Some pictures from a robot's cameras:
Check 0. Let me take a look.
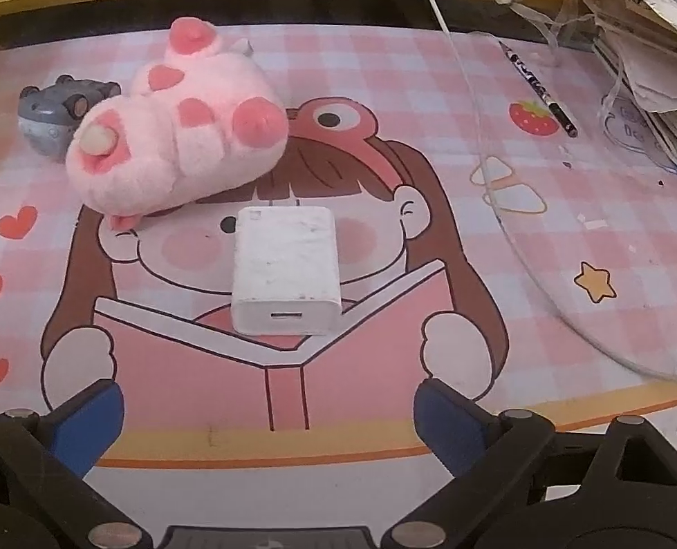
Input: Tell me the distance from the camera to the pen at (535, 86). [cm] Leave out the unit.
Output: 35.5
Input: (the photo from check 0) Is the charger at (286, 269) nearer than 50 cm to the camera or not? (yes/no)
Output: Yes.
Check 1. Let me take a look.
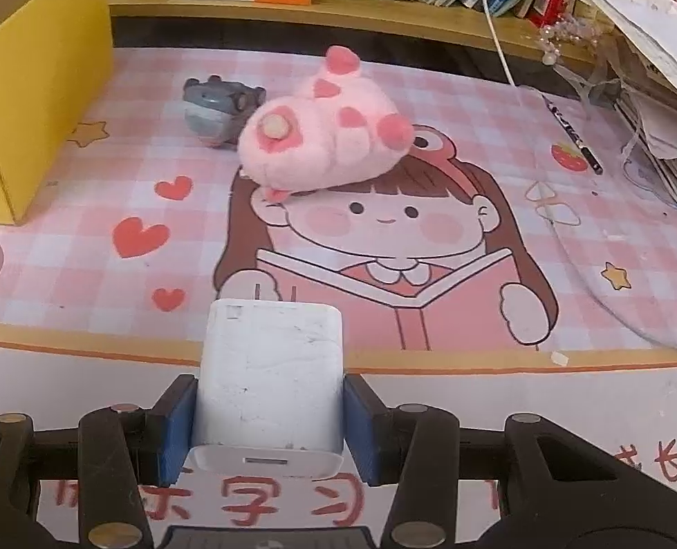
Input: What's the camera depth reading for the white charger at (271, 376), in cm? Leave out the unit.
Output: 13.4
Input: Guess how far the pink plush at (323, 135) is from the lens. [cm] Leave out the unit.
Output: 28.9
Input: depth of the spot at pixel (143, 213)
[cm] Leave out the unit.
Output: 30.1
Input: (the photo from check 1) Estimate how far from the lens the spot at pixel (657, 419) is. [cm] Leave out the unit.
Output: 25.8
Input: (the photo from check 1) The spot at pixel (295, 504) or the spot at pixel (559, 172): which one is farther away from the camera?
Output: spot at pixel (559, 172)
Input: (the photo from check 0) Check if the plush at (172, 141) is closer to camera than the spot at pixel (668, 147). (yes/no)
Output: Yes.
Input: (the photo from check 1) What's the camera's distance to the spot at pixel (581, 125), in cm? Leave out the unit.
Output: 46.9
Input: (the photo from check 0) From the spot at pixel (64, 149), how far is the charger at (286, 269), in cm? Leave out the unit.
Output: 14.5
